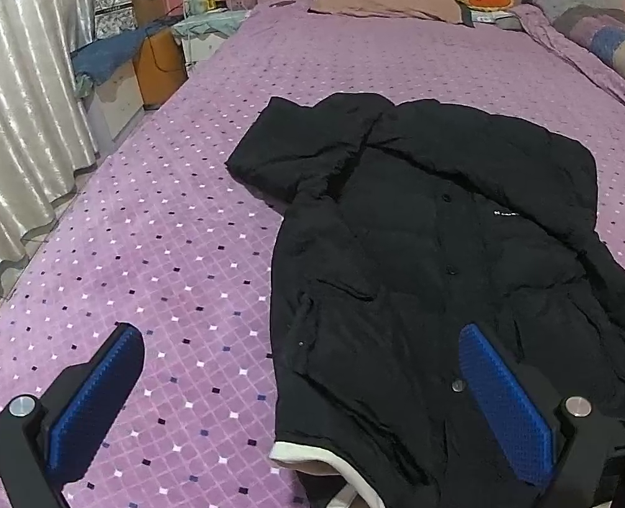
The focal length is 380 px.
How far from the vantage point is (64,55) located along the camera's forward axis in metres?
1.231

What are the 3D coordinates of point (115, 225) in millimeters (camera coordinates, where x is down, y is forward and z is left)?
(-41, 556, 313)

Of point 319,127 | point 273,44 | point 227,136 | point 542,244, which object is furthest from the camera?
point 273,44

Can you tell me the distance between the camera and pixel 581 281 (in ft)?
1.392

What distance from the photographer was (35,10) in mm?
974

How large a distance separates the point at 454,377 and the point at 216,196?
441mm

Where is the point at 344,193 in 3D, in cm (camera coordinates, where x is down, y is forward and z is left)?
(-8.8, 55.9, -4.7)

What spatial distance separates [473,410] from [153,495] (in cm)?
31.1

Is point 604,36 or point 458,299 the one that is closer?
point 458,299

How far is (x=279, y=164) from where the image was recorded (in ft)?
1.805

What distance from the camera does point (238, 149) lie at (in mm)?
616

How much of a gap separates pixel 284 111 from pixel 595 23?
1.384 m

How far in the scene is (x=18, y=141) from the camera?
110.2cm

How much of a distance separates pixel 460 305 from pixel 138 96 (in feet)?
6.681

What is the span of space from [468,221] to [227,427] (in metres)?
0.398

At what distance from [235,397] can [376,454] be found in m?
0.183

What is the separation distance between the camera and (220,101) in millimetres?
853

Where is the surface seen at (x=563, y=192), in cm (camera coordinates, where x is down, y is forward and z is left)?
(-8.6, 49.6, -38.9)

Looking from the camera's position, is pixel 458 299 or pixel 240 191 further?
pixel 240 191

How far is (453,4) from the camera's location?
4.728 ft

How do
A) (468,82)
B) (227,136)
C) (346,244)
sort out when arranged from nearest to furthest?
1. (346,244)
2. (227,136)
3. (468,82)

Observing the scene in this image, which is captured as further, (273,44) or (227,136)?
(273,44)

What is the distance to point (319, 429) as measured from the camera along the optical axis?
207 mm
